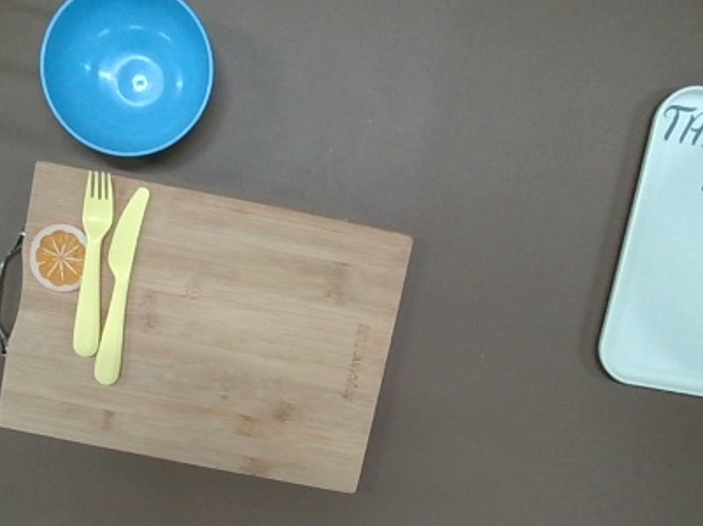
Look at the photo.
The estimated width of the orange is 4.6 cm.
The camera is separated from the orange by 58.3 cm.
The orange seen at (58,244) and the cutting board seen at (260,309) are 18.2 cm apart.
